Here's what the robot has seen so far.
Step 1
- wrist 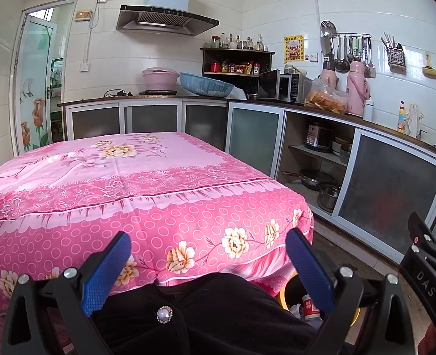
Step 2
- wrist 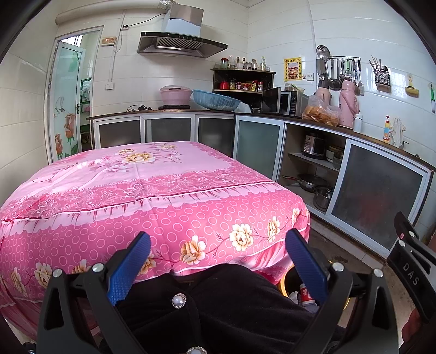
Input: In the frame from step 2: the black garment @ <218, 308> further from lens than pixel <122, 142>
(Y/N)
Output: N
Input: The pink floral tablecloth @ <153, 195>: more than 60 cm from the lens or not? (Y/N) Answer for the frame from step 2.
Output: N
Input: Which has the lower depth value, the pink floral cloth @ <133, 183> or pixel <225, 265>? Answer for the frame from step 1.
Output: pixel <225, 265>
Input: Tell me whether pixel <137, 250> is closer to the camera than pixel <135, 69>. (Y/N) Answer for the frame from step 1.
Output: Y
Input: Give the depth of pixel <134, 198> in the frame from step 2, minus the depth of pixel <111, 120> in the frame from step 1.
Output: -91.1 cm
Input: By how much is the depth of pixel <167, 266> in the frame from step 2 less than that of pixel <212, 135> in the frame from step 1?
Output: 156.6 cm
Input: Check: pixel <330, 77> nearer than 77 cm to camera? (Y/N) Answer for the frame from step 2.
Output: N
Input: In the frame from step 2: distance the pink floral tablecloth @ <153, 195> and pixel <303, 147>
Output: around 145.6 cm
